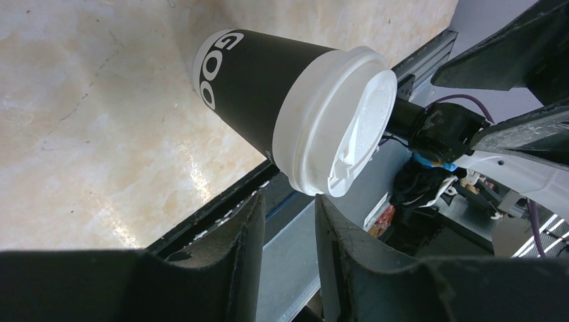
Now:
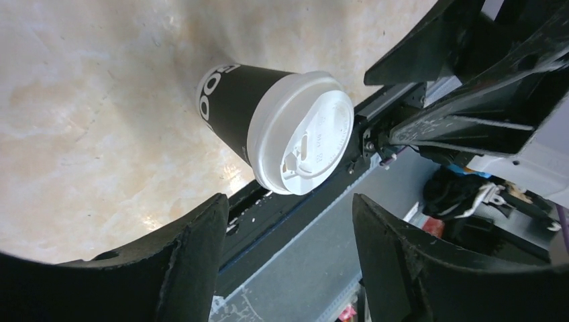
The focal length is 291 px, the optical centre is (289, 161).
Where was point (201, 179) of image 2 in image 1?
[201, 168]
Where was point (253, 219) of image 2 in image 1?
hidden
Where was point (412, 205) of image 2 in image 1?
[383, 195]
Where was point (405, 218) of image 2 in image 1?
[376, 207]
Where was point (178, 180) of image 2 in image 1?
[177, 170]
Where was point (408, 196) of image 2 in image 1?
[381, 186]
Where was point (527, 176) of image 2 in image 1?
[511, 176]
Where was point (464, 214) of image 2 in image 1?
[427, 204]
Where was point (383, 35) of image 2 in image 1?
[388, 24]
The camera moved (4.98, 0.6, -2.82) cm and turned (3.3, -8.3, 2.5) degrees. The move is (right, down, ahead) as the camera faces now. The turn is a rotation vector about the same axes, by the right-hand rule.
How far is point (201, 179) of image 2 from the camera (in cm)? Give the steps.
Match in image 1: (201, 168)
Lens distortion: small
Without the rotation = (201, 168) rotated by (-3.3, 8.3, -2.5) degrees = (246, 187)
Disparity in x = 246 − 201 = 45 px
Pixels from centre = 246 − 289 = -43 px
Depth = (focal length × move right − pixels from centre × move ahead) ÷ disparity = (291 × 4.98 − (-43) × (-2.82)) ÷ 45 = (1449.18 − 121.26) ÷ 45 = 1327.92 ÷ 45 = 29.5 cm
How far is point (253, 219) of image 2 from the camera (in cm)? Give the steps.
Match in image 1: hidden, so can't triangulate
Estimated depth ≈ 37.8 cm
